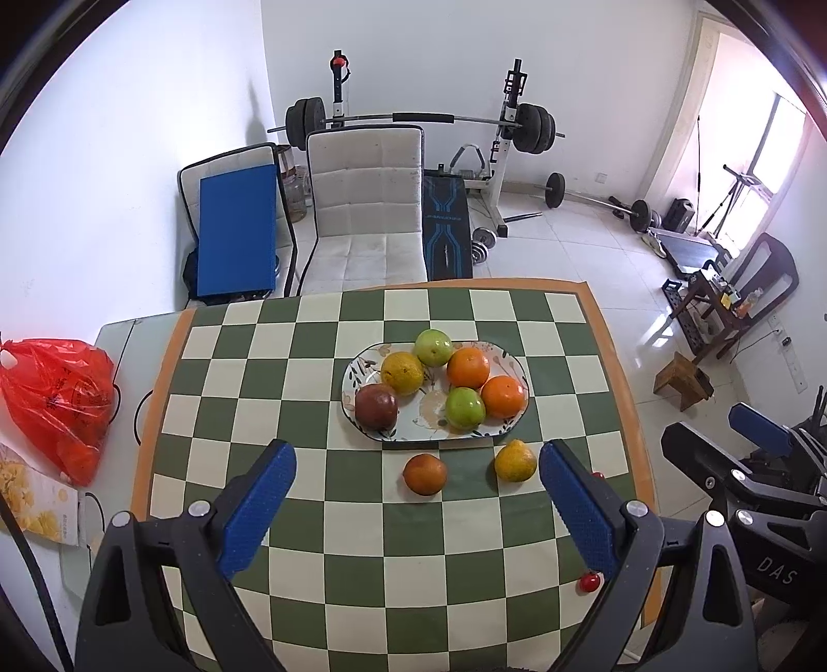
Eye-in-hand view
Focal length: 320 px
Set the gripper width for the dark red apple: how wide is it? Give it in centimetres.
That'd be about 5.6 cm.
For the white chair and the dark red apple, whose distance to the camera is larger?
The farther one is the white chair.
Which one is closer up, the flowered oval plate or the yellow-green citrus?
The yellow-green citrus is nearer the lens.
